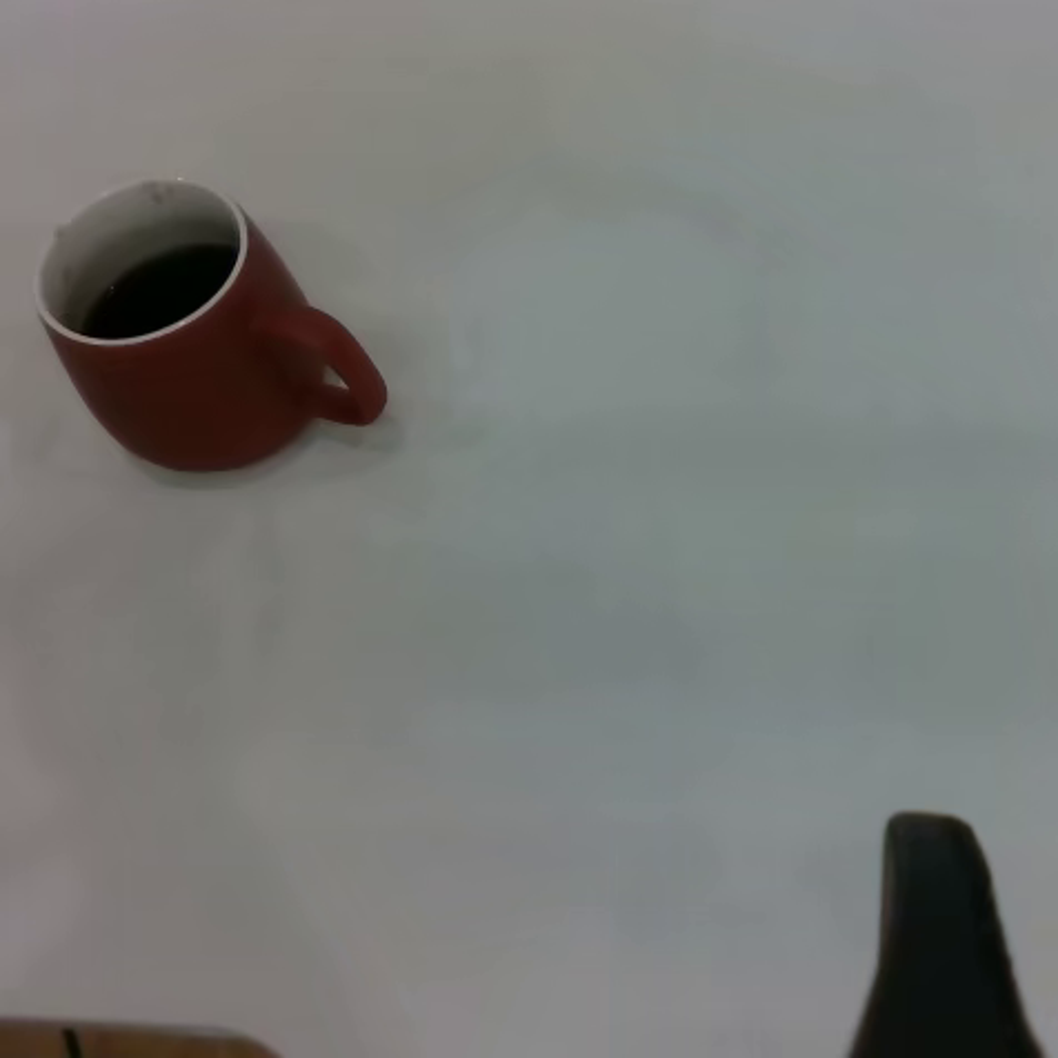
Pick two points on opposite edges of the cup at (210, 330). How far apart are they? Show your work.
True size: about 9.6 cm
Edges: (103, 424), (284, 266)
Size in the image = sqrt((284 - 103)^2 + (424 - 266)^2) = 240 px
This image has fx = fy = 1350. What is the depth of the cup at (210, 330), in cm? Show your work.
Distance = focal length * true size / size in the image = 1350 * 9.6 / 240 = 54.0 cm
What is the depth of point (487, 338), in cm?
60.3
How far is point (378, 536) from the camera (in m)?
0.56
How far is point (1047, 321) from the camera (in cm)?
60.1
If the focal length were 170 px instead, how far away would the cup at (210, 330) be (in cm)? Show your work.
Distance = focal length * true size / size in the image = 170 * 9.6 / 240 = 6.8 cm
